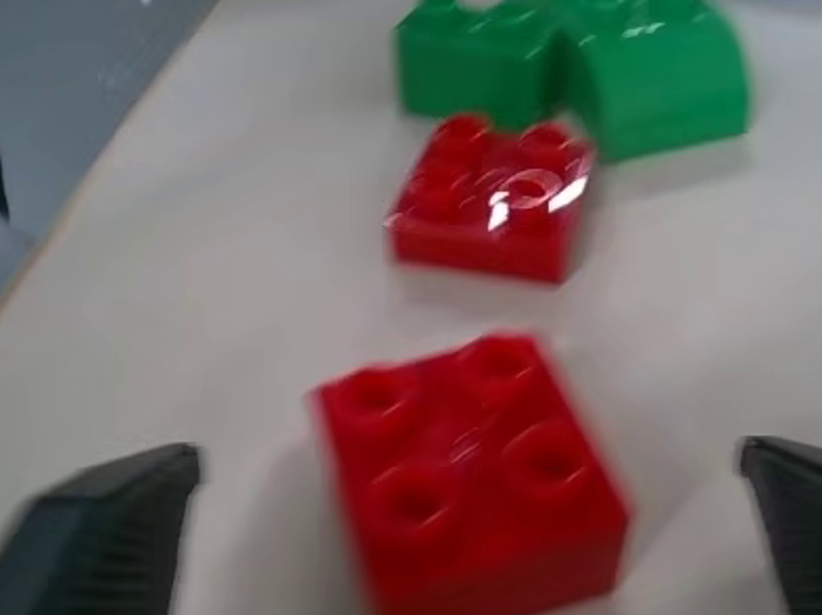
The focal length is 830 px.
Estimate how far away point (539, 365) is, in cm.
10.9
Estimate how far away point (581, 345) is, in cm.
13.4
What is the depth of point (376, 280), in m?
0.148
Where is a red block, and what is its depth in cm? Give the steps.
Position in the image: (472, 482)
Endpoints: (350, 525), (594, 446)
Size in the image = √((594 - 350)² + (525 - 446)²) = 256 px
Real size ≈ 3.0 cm
Depth = focal length · real size / size in the image = 830 · 3.0 / 256 = 9.7 cm
